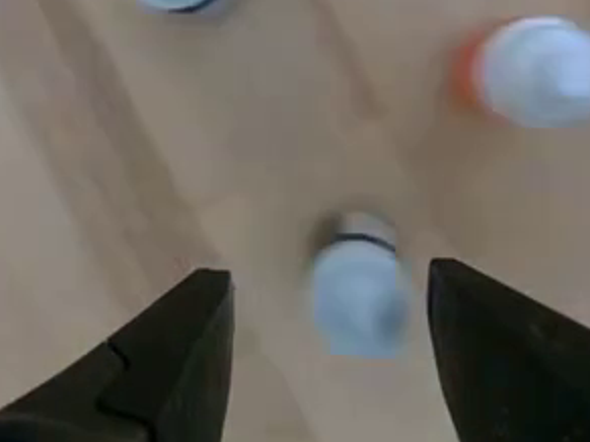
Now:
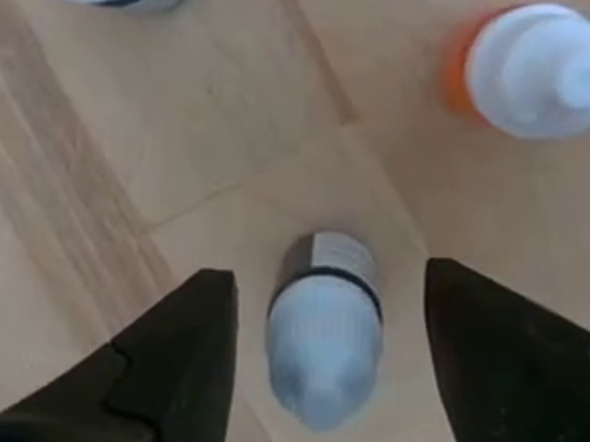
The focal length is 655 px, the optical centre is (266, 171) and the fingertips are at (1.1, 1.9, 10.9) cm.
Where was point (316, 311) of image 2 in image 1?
[352, 268]
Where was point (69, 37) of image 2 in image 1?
[127, 39]
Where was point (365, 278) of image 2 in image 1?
[394, 244]
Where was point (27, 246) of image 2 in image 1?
[83, 225]
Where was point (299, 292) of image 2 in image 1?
[336, 255]
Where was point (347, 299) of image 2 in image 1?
[380, 259]
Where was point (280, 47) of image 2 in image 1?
[315, 48]
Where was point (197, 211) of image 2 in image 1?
[238, 194]
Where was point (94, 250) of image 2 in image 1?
[145, 228]
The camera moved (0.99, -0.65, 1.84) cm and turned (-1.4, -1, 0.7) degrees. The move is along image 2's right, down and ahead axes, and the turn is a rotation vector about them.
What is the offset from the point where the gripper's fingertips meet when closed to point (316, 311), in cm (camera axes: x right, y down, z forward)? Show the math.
In image 1: (352, 268)
Lens distortion: small
Without the rotation = (352, 268) rotated by (1.4, 1, -0.7) degrees = (364, 251)
Disparity in y = 251 - 311 = -60 px
Pixels from centre = 251 - 171 = 80 px
Depth = (focal length · move down - pixels from centre · move ahead) / disparity = (655 · (-0.65) - 80 · 1.84) / (-60) = (-425.75 - 147.2) / (-60) = -572.95 / (-60) = 9.5 cm
Right of the camera = (x - centre x) · depth / focal length = (316 - 266) · 9.5 / 655 = 0.7 cm
Down from the camera = (y - centre y) · depth / focal length = (311 - 171) · 9.5 / 655 = 2.0 cm
From the fingertips = (right, down, depth) - fingertips = (0.7, 2.0, 9.5) - (1.1, 1.9, 10.9) = (-0.4, 0.1, -1.4) cm
Is that point where the fingertips would close? yes
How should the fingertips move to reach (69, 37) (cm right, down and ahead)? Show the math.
In image 1: (127, 39)
Lens distortion: small
Without the rotation = (127, 39) rotated by (1.4, 1, -0.7) degrees = (137, 24)
Disparity in x = 137 - 69 = 68 px
Pixels from centre = 137 - 266 = -129 px
Depth = (focal length · move right - pixels from centre · move ahead) / disparity = (655 · 0.99 - (-129) · 1.84) / 68 = (648.45 - (-237.36)) / 68 = 885.81 / 68 = 13.0 cm
Right of the camera = (x - centre x) · depth / focal length = (69 - 266) · 13.0 / 655 = -3.9 cm
Down from the camera = (y - centre y) · depth / focal length = (37 - 171) · 13.0 / 655 = -2.7 cm
From the fingertips = (right, down, depth) - fingertips = (-3.9, -2.7, 13.0) - (1.1, 1.9, 10.9) = (-5.0, -4.6, 2.1) cm
Is that point where the fingertips would close? no
